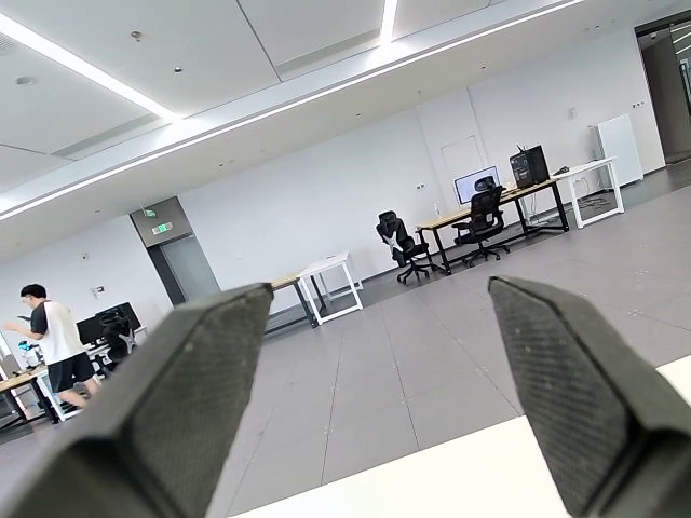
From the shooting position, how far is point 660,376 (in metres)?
0.053

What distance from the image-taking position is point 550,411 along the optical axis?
71 millimetres

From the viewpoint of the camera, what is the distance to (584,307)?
6.7 centimetres

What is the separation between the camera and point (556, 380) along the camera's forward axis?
6.8cm

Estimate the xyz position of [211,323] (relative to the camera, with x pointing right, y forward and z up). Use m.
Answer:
(-0.032, 0.068, -0.010)

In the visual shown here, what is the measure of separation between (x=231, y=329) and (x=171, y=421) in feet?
0.071

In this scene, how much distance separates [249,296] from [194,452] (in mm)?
35

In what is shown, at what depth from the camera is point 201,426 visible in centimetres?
6.5

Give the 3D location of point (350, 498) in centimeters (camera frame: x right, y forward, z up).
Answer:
(-1.9, 40.7, -27.7)

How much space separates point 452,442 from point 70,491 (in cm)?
45.9

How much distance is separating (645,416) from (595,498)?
0.023 metres

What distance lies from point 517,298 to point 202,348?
7.3 centimetres

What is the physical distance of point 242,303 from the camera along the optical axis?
0.079 meters

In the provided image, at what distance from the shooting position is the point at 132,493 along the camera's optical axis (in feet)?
0.172

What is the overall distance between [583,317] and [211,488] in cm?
8.4

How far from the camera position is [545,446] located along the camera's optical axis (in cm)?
7.5

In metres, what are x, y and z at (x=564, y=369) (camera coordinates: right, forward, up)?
(0.039, 0.065, -0.019)

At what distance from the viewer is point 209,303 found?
0.233 feet
